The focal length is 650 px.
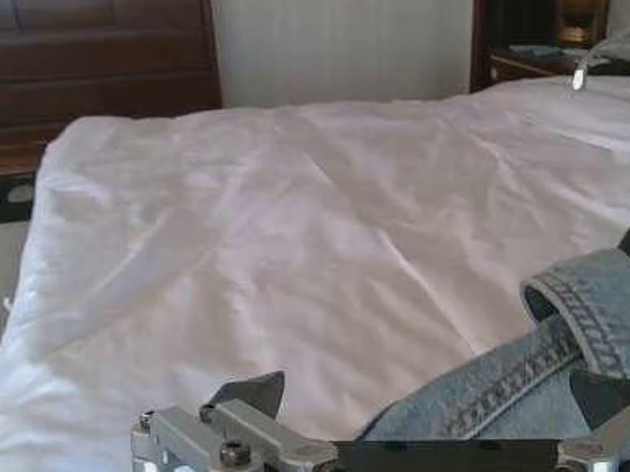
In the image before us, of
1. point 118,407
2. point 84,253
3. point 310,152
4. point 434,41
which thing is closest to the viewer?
point 118,407

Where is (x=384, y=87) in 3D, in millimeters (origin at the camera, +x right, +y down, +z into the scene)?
(410, -873, 3762)

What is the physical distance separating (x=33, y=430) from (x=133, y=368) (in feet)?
0.323

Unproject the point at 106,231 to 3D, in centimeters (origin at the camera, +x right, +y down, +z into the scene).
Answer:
(-28.6, -0.7, 93.4)

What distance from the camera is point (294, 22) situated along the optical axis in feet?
11.413

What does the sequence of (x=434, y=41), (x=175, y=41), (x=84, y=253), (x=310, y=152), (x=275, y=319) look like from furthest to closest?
(x=434, y=41)
(x=175, y=41)
(x=310, y=152)
(x=84, y=253)
(x=275, y=319)

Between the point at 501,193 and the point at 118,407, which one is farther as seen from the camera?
the point at 501,193

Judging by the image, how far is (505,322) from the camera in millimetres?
673

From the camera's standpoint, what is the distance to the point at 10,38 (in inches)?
106.50

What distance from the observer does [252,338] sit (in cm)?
66.7

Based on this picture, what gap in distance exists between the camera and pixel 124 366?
62.3 centimetres

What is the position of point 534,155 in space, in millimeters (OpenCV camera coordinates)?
(429, -157, 1220)

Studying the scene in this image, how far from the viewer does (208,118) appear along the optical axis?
1.481 meters

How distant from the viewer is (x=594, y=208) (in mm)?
961

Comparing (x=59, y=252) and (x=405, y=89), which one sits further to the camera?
(x=405, y=89)

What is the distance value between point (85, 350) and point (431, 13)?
3.448 metres

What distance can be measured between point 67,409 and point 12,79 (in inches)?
99.81

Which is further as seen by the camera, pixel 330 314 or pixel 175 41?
pixel 175 41

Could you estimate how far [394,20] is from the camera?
363.0 cm

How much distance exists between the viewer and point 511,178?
110.1 centimetres

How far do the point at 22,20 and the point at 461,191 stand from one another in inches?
90.70

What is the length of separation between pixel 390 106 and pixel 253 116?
1.214 ft

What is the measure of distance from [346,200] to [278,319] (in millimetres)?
337
